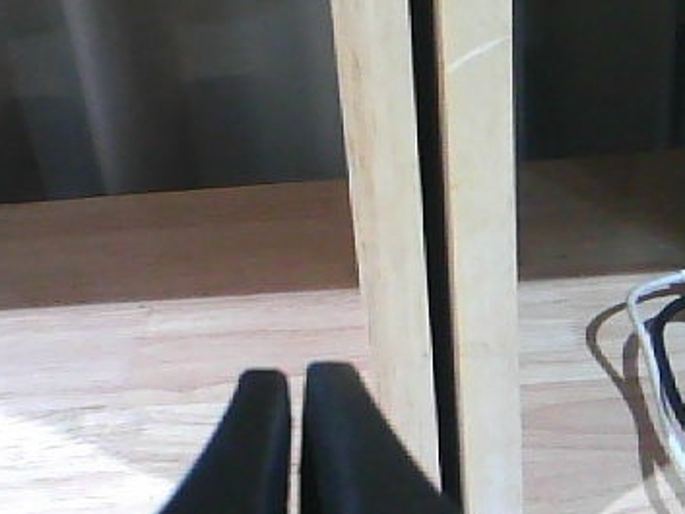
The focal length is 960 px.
[request] What's the range from the camera to point (392, 505), in mm? Digits only.
[reply] 86
[request] So how far away from us is point (639, 416) in this picture, in mm? Digits only.
[reply] 373
[request] Are the camera and point (635, 245) separated by more than 1000 mm? True or false?
[reply] False
[request] Is point (313, 117) farther from the camera than point (651, 416), or is it the other way around?
[reply] point (313, 117)
[request] Camera-wise, point (676, 340) or point (119, 481), which is closer?
[reply] point (119, 481)
[request] How far would I have to move to get from point (676, 340) to point (313, 117) in a straight line, in mm? Digits only.
[reply] 318
[request] need distance point (635, 245) to point (651, 416)
Use mm. Digits only.
[reply] 129
